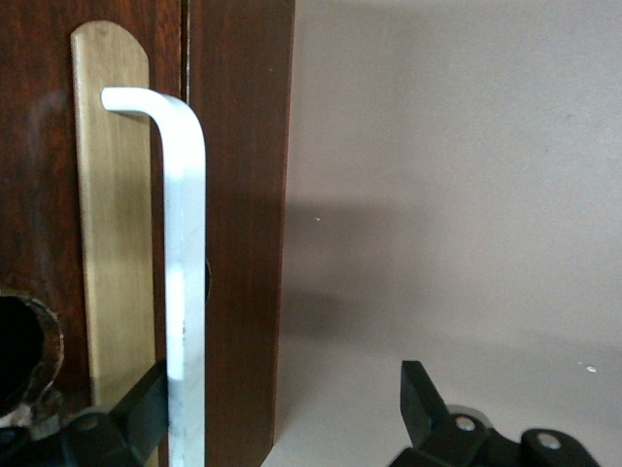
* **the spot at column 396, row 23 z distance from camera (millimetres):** 231
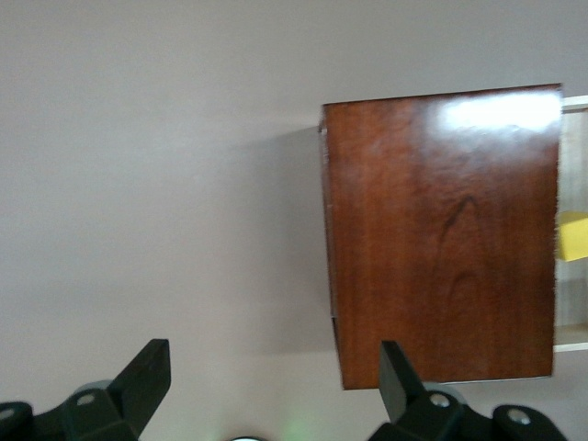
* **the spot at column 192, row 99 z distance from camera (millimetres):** 600
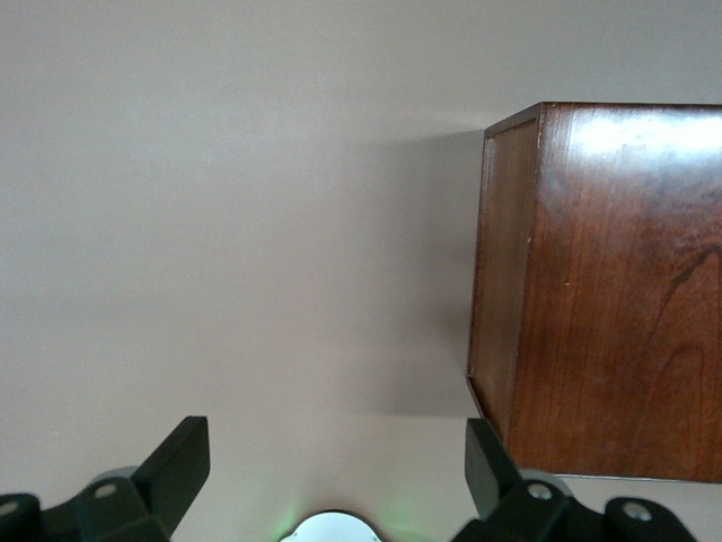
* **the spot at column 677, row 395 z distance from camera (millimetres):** 399
